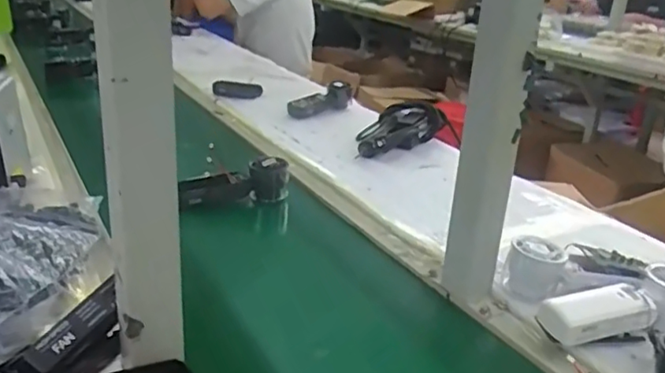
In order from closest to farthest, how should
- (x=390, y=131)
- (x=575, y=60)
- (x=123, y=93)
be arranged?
(x=123, y=93)
(x=390, y=131)
(x=575, y=60)

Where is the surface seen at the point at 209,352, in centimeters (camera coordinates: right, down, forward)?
(-17.1, 23.1, 83.7)

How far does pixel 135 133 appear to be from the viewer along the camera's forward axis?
15.78 inches

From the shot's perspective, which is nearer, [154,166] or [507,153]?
[154,166]

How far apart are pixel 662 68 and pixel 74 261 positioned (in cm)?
200.9

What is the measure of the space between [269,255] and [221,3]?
123.1 centimetres

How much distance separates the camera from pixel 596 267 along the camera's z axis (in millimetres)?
637

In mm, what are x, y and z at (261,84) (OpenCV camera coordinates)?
(-157, -227, 1334)

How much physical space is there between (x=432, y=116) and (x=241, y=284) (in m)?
0.48

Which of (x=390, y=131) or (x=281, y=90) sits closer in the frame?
(x=390, y=131)

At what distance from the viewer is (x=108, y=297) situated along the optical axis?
47.6 centimetres

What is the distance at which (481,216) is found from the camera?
2.018 ft

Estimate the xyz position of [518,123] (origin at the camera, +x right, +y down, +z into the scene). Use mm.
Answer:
(180, -61, 581)

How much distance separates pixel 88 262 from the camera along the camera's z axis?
2.014ft

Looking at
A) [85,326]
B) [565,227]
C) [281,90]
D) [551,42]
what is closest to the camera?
[85,326]

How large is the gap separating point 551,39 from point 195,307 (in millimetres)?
2150

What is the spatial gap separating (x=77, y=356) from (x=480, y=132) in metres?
0.40

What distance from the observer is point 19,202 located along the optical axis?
69.2cm

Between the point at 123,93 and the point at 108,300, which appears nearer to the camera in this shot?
the point at 123,93

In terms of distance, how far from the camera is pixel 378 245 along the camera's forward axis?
29.46 inches

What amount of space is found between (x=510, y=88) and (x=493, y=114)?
0.03 m

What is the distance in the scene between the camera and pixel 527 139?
2617 mm

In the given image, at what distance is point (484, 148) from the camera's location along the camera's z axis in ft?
1.92
